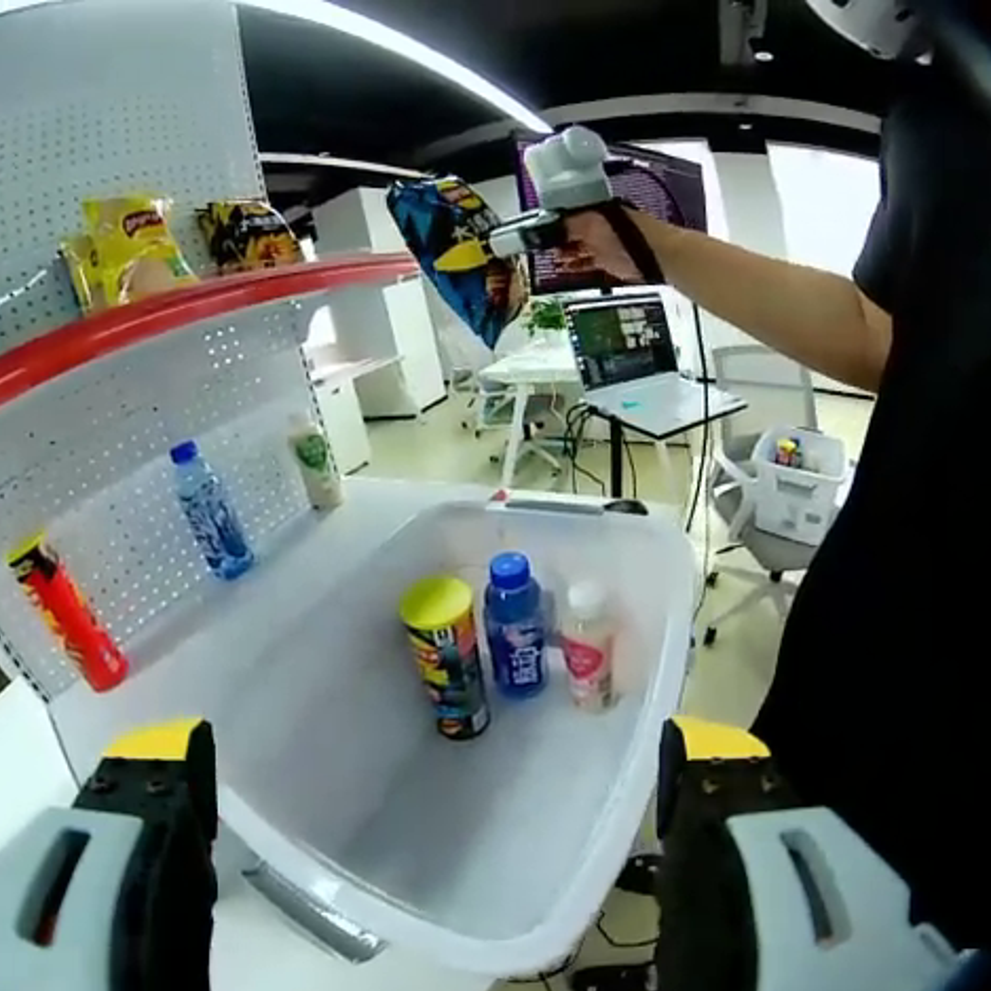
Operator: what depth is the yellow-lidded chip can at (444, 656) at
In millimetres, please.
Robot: 407 mm.
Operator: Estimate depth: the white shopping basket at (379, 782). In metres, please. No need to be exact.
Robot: 0.44 m.
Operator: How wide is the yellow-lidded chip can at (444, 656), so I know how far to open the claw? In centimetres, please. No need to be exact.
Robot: 6 cm.
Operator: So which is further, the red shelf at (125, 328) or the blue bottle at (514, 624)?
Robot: The blue bottle.
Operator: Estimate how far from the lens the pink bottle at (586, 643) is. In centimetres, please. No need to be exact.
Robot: 42 cm.
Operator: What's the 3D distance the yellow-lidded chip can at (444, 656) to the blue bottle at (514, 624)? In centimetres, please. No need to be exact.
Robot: 9 cm.
